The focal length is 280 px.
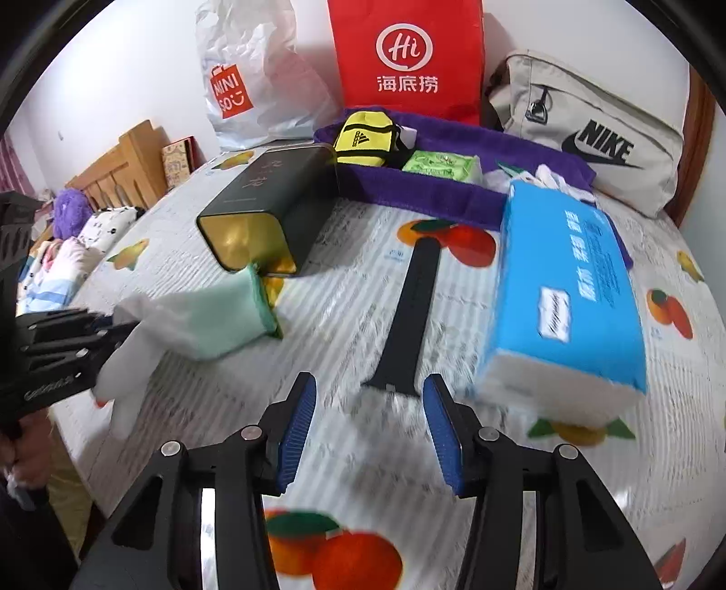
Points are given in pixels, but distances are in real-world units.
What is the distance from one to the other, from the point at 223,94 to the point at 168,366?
44.2cm

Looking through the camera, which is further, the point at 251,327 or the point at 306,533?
the point at 251,327

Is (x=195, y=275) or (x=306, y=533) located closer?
(x=306, y=533)

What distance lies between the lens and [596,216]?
14.3 cm

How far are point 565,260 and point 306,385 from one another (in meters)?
0.140

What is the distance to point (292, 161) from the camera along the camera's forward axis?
20.5 cm

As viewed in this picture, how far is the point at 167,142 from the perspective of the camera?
633 millimetres

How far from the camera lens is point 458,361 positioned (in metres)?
0.156

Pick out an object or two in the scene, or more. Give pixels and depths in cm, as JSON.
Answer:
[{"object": "black strap", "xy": [409, 318], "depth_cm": 17.7}, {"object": "blue tissue pack", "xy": [567, 291], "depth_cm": 10.7}]

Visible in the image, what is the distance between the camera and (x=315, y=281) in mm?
204

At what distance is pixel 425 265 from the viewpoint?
0.672ft

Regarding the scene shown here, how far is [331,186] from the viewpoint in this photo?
0.238m

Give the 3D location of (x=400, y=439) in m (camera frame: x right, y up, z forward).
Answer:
(0.016, -0.067, 0.131)

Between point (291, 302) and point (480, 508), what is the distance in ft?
0.568

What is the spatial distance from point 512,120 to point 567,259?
339 millimetres

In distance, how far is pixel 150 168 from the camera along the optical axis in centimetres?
62.3

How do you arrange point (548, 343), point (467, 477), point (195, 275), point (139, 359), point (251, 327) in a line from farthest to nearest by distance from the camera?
point (195, 275) > point (251, 327) > point (139, 359) > point (548, 343) > point (467, 477)

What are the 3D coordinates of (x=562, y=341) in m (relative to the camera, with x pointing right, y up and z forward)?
(0.080, -0.013, 0.095)
